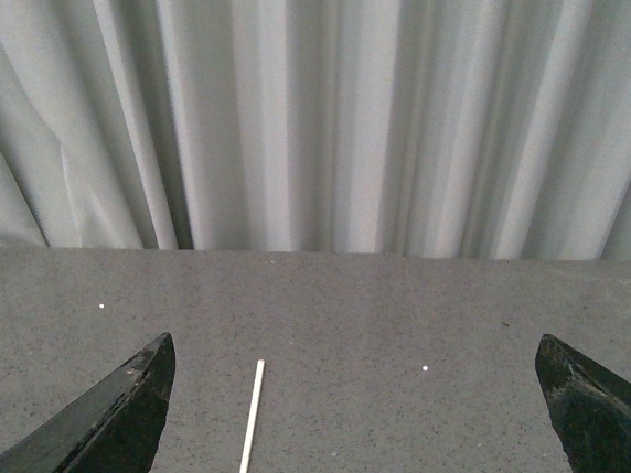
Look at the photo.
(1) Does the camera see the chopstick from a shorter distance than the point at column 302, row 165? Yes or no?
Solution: Yes.
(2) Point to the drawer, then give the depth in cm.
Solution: Not in the image.
